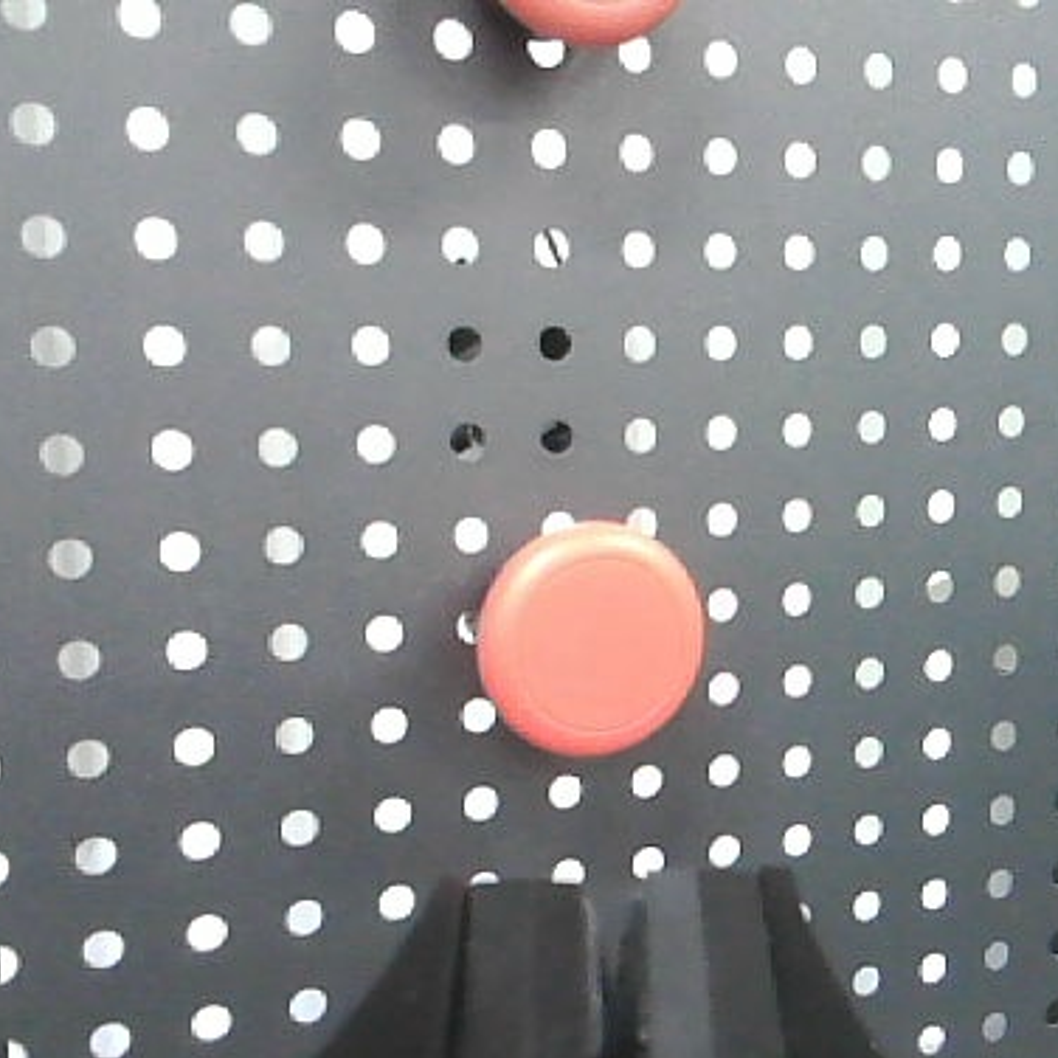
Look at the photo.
How wide is the round red plastic button at (595, 612) from the gripper's point of view in centimeters?
4 cm

